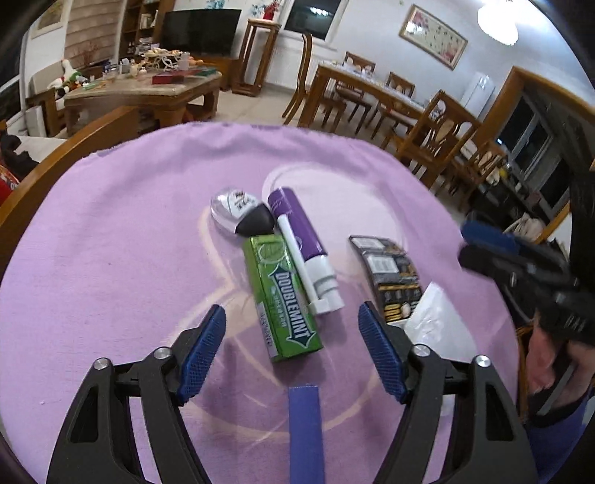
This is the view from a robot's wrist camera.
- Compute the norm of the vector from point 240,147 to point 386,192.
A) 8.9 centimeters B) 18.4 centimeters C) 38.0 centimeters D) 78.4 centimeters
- B)
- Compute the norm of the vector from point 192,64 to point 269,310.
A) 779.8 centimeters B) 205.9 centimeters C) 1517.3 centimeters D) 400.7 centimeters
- B)
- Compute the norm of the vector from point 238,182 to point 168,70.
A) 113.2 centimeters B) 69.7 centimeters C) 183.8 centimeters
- C)
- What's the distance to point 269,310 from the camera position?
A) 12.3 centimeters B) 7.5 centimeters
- A)
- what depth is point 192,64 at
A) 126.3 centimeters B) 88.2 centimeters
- A)
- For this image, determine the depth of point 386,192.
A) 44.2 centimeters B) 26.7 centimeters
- B)
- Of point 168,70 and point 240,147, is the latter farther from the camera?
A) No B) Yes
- A)
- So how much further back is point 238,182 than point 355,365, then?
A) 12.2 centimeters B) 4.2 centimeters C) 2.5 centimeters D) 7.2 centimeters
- D)
